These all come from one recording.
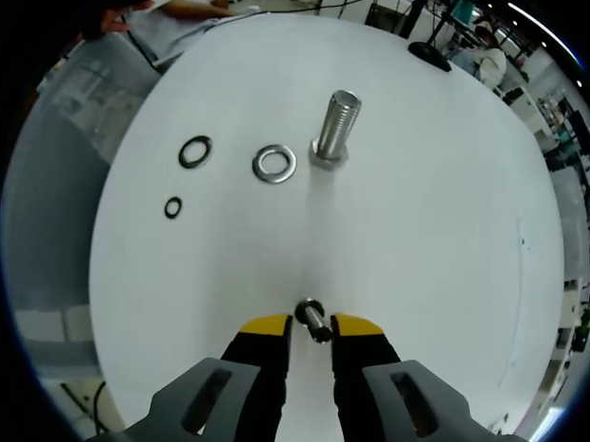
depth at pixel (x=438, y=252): 14.7cm
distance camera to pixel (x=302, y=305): 13.3cm
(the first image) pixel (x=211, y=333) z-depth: 12.4cm
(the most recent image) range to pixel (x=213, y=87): 18.3cm
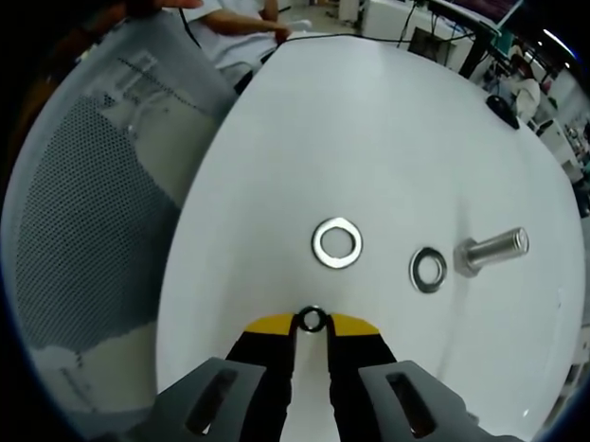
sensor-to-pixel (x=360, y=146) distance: 16.1cm
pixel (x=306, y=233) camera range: 13.8cm
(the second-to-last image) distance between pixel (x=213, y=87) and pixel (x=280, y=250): 20.2cm
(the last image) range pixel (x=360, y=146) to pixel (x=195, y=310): 18.8cm
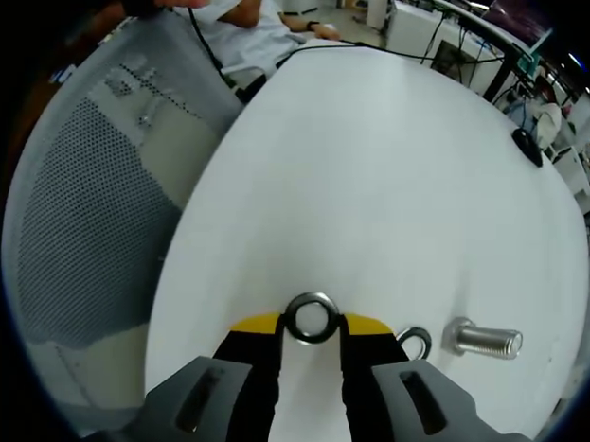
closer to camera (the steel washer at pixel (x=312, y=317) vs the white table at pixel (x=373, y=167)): the steel washer
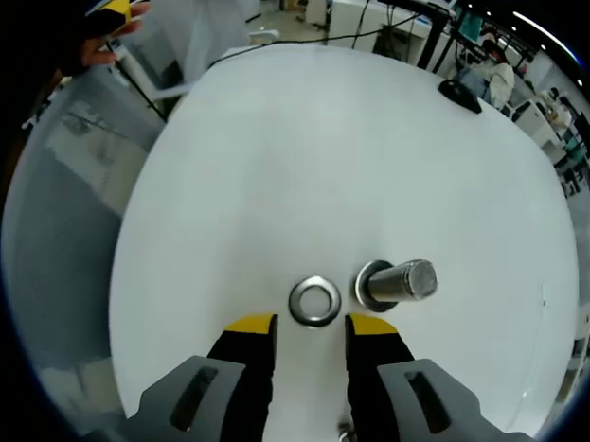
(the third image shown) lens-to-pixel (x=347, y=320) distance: 9.1cm
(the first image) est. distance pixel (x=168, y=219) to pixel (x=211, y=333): 9.8cm
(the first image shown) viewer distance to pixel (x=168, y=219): 14.4cm
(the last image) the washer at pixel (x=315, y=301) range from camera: 12.9cm
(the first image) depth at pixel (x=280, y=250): 14.2cm
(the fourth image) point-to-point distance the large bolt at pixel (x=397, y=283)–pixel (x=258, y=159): 14.7cm
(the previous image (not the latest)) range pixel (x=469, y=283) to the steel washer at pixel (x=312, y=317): 13.4cm
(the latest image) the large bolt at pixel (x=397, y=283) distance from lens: 8.1cm
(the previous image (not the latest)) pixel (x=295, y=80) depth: 20.4cm
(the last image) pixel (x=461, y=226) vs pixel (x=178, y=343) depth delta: 2.9cm
